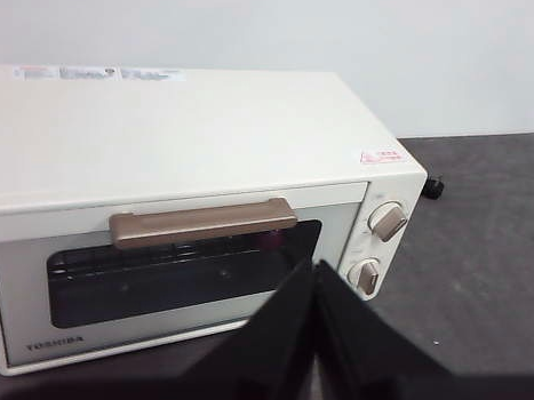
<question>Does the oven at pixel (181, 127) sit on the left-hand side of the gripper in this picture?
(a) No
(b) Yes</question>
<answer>b</answer>
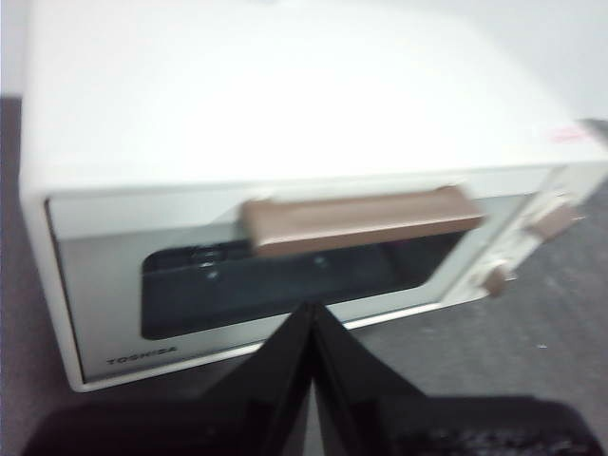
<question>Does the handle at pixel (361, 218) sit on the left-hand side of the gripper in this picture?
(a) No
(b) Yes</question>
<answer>a</answer>
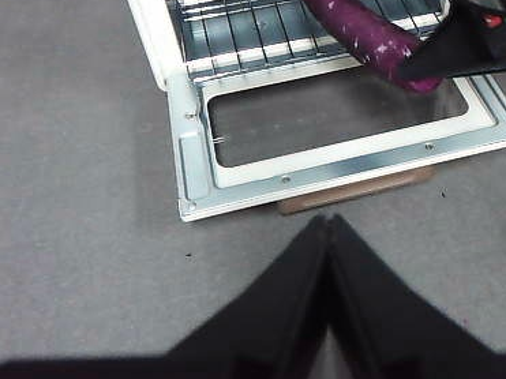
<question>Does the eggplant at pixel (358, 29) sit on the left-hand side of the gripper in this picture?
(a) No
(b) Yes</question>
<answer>a</answer>
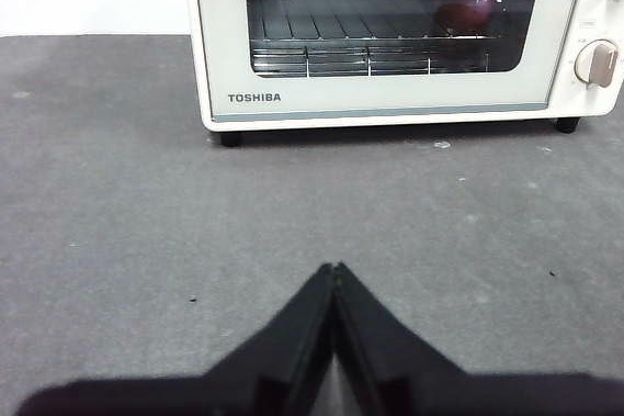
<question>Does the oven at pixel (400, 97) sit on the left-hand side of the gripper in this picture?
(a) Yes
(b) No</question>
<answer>b</answer>
